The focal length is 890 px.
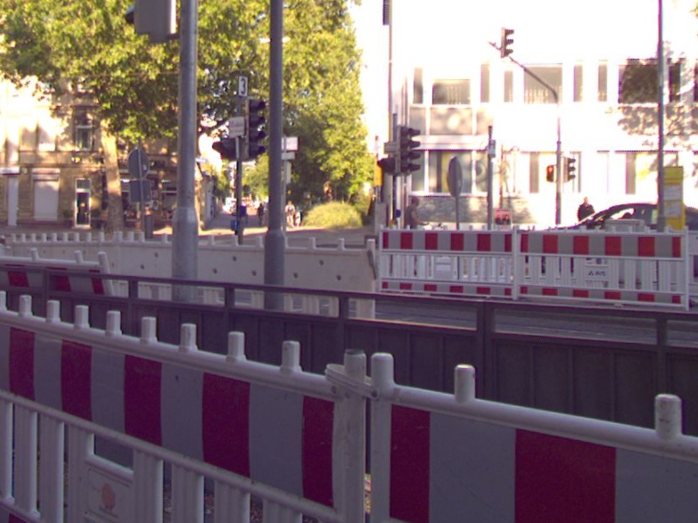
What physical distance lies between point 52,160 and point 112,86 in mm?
16404

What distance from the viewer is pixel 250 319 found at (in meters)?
6.58

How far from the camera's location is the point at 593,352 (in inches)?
382

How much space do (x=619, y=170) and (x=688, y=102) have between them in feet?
12.1

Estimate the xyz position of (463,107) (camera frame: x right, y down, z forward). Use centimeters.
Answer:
(475, -644, 3897)

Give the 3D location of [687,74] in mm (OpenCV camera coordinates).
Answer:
(13597, -7525, 38542)

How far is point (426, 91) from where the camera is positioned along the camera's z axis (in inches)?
1528

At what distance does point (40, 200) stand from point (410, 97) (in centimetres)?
2488

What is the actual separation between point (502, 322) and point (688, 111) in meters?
29.4

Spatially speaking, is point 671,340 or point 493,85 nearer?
point 671,340

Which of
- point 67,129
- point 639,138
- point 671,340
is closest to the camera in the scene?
point 671,340

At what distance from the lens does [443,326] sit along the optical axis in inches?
457

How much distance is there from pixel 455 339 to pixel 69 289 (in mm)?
5984

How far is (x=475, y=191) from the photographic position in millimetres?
39281

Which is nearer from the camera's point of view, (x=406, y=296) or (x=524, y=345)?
(x=406, y=296)

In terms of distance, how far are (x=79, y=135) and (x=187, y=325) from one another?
44.6 metres

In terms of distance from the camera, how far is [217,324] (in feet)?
36.8

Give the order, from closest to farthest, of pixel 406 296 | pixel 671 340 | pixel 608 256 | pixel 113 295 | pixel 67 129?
pixel 406 296
pixel 113 295
pixel 671 340
pixel 608 256
pixel 67 129

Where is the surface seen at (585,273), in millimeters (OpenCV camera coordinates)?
(3448, 135, 14127)

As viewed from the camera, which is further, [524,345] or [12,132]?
[12,132]

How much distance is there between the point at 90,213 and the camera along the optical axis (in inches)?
2023

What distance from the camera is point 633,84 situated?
41.4 metres

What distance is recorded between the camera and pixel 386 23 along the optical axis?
5268cm
